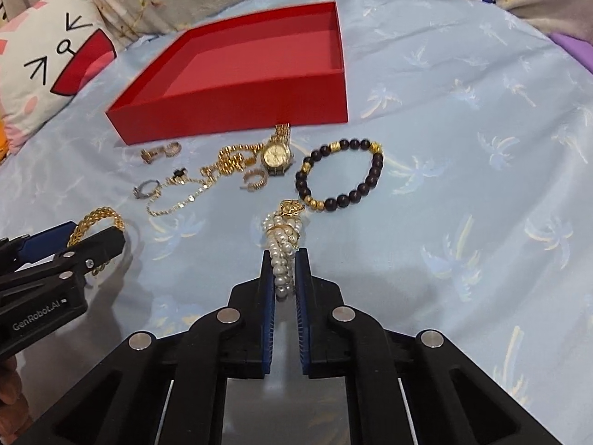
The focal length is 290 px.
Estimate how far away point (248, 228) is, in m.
0.182
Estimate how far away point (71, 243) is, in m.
0.171
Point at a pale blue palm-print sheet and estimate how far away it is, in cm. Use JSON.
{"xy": [505, 228], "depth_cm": 13.9}
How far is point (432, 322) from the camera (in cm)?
11.8
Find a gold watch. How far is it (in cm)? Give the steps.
Pixel: (277, 157)
Endpoints: (261, 152), (290, 148)
Size in pixels = √((290 - 261)² + (152 - 148)²) = 29 px
Real size ≈ 2.2 cm
Distance from the camera = focal length × real size / size in pixels = 290 × 2.2 / 29 = 22.0 cm
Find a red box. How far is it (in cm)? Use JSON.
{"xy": [264, 69], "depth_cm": 32.7}
